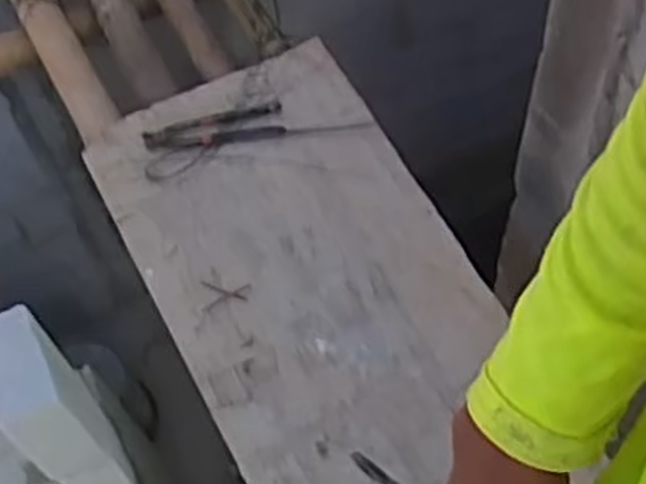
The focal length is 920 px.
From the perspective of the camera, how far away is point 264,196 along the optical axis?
4.866 feet

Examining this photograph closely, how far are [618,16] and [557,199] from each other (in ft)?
1.330

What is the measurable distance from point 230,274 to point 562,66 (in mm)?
577

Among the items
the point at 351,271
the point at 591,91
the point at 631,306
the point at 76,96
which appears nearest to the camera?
the point at 631,306

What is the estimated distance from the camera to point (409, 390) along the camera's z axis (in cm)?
131.6

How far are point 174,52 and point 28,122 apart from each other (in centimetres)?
111.8

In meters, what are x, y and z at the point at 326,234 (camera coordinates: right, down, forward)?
(0.006, -0.012, 1.454)

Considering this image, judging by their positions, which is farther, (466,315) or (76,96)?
(76,96)

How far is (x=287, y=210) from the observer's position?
4.835ft

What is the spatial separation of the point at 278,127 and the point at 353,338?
399mm

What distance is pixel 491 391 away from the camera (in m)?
0.421

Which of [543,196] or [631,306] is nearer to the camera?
[631,306]

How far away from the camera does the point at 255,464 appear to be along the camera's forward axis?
1262 mm

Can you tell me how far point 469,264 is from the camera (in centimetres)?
141.3

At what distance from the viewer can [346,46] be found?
107.28 inches

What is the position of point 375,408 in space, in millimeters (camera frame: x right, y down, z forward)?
(72, 228, 1242)

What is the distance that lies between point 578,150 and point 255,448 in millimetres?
633

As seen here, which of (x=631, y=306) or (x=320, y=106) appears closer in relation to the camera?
(x=631, y=306)

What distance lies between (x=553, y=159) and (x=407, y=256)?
27.5 centimetres

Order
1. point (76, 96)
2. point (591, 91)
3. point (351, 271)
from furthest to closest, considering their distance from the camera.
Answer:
point (76, 96)
point (351, 271)
point (591, 91)

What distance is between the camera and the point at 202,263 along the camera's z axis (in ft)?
4.673

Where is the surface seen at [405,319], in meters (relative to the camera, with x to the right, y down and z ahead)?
(0.125, 0.117, 1.381)

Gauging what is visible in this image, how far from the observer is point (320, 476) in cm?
125.1
